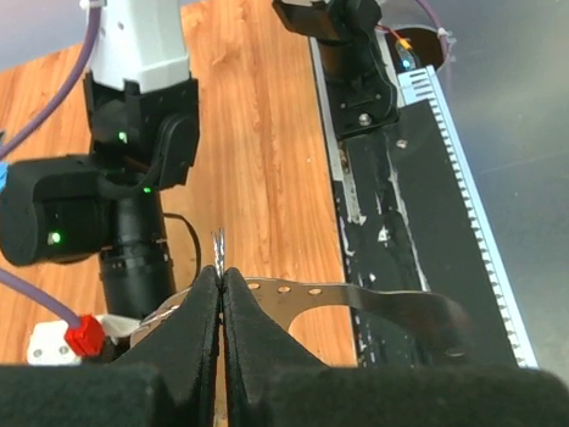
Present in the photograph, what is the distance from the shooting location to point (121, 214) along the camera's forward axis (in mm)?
369

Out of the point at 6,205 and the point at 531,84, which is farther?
the point at 531,84

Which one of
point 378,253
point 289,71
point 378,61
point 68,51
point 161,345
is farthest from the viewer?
point 68,51

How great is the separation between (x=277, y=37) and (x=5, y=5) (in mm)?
493

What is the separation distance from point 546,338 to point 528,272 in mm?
57

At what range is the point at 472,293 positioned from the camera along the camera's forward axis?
46.3cm

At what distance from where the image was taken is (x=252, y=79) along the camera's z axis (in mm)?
681

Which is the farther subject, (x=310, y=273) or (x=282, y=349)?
(x=310, y=273)

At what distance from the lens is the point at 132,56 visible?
0.337 metres

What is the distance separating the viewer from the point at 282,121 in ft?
2.058

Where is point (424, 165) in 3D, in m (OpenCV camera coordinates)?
(0.137, -0.048, 0.541)

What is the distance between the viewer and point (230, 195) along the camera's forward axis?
23.23 inches

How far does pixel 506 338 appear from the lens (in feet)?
1.437

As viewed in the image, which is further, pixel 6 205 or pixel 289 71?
pixel 289 71

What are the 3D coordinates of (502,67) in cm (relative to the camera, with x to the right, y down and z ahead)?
(22.7, -15.4, 58.1)

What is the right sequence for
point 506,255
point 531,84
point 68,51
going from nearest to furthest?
point 506,255
point 531,84
point 68,51

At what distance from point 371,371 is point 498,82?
596 mm

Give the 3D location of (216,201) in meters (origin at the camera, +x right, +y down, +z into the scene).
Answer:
(-0.079, -0.013, 0.593)

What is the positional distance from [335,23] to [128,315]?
0.333 meters

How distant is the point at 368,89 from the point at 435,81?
7.2 centimetres

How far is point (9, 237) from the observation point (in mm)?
340

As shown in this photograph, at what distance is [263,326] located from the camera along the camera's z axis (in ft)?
0.328

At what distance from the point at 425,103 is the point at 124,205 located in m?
0.357
